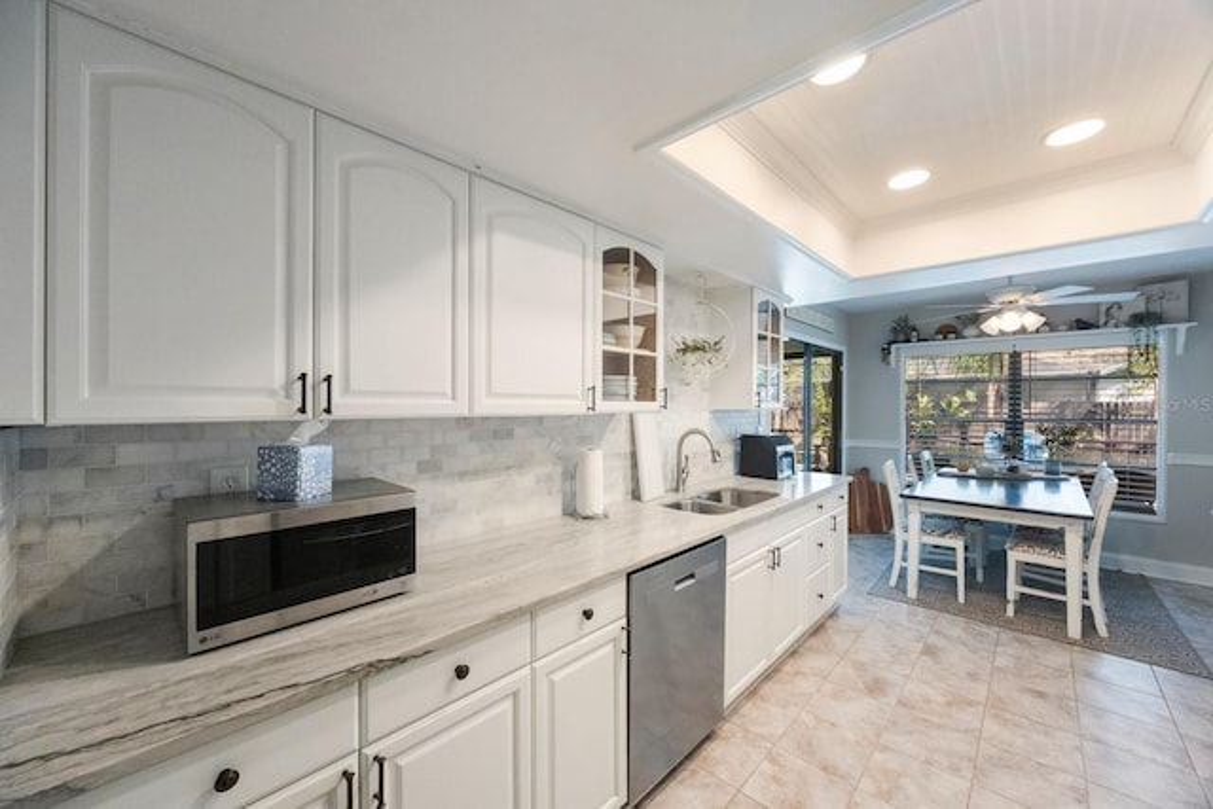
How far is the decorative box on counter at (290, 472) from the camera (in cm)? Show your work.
Endpoints: (256, 472), (333, 472)
Actual size ~ 19.7 cm
Apparent size = 333 - 256 = 77 px
Focal length ~ 490 px
Distance = focal length * actual size / apparent size = 490 * 19.7 / 77 = 125.4 cm
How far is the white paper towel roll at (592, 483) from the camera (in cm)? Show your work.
Endpoints: (590, 447), (589, 518)
Actual size ~ 32.6 cm
Apparent size = sqrt((590 - 589)**2 + (518 - 447)**2) = 71 px
Distance = focal length * actual size / apparent size = 490 * 32.6 / 71 = 225.0 cm
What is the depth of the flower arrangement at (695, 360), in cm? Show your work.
Endpoints: (670, 355), (728, 355)
Actual size ~ 35.2 cm
Apparent size = 728 - 670 = 58 px
Distance = focal length * actual size / apparent size = 490 * 35.2 / 58 = 297.4 cm
